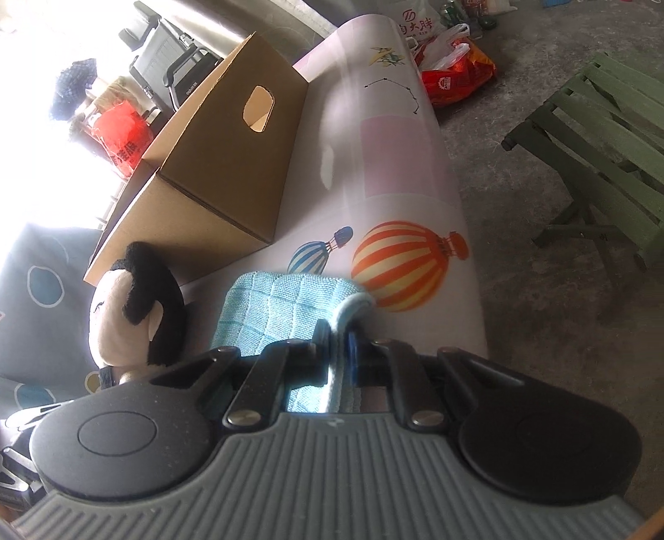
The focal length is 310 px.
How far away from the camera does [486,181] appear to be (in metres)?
0.710

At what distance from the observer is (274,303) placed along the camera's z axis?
0.669ft

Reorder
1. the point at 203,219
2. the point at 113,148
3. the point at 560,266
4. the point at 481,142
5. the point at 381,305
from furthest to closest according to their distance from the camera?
the point at 113,148 > the point at 481,142 > the point at 560,266 > the point at 203,219 > the point at 381,305

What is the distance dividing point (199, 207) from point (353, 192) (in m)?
0.114

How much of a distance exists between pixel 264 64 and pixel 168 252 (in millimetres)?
249

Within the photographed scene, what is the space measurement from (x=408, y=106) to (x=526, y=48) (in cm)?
106.7

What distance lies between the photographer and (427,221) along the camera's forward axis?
0.582 feet

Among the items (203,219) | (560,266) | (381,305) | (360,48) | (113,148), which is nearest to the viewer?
(381,305)

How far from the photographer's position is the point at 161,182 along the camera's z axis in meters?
0.192

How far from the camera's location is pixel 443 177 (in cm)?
20.3

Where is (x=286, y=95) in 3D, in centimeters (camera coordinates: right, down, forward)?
(-5.5, -21.0, 33.3)

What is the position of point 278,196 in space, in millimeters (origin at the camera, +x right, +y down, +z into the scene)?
(-48, -66, 276)

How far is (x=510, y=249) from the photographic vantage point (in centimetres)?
60.9

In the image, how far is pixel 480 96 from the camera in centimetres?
82.3

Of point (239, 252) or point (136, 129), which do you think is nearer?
point (239, 252)

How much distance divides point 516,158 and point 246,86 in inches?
27.54

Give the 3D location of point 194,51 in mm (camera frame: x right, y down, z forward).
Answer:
(-593, -924, 1000)

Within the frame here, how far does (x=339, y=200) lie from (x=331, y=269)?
0.053 m

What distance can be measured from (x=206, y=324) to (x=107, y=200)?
70.12 inches

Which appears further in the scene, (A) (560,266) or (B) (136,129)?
(B) (136,129)

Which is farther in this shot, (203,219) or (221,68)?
(221,68)

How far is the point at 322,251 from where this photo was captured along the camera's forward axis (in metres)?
0.206

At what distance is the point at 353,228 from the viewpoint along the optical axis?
196mm
